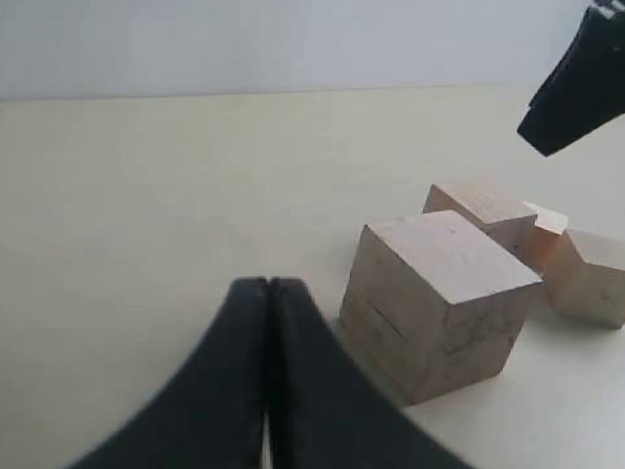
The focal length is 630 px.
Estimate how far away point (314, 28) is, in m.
0.81
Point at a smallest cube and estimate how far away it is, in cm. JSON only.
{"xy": [544, 229], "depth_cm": 51.9}
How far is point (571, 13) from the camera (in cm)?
102.1
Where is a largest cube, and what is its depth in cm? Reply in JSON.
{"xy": [444, 300], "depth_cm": 34.7}
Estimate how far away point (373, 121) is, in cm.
79.4
